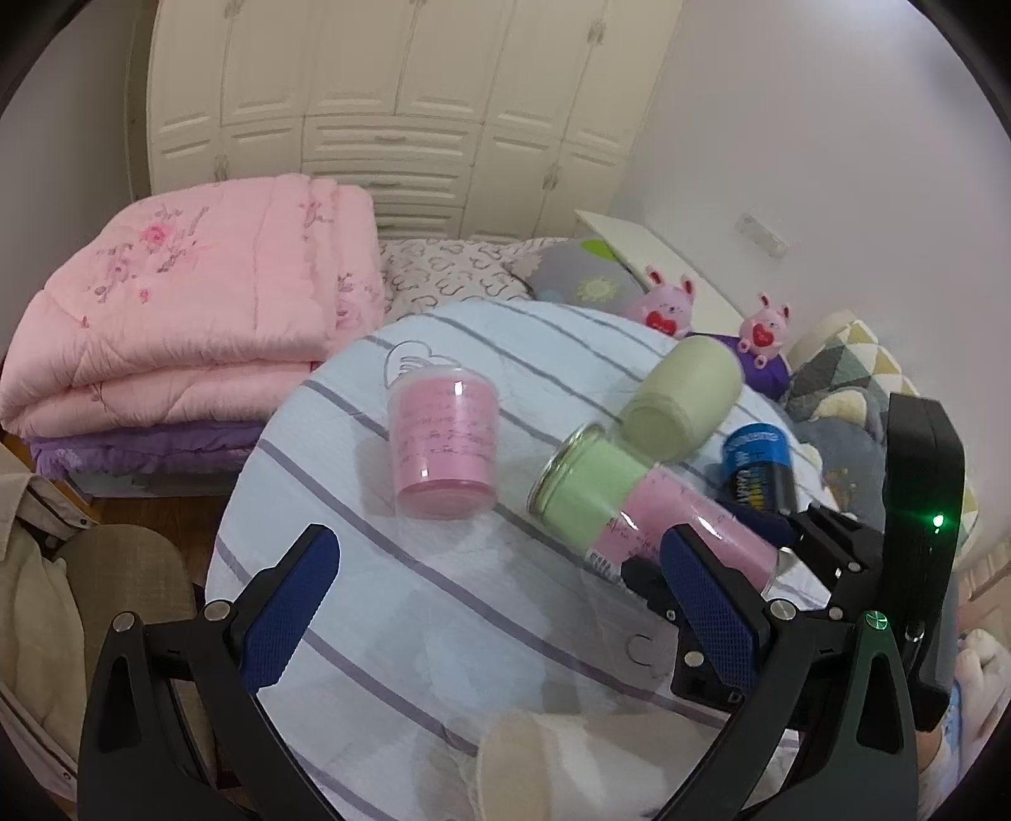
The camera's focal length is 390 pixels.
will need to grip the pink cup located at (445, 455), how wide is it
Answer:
5.7 centimetres
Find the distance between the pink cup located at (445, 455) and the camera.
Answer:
19.2 centimetres
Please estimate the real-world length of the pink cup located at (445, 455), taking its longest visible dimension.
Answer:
8.5 centimetres
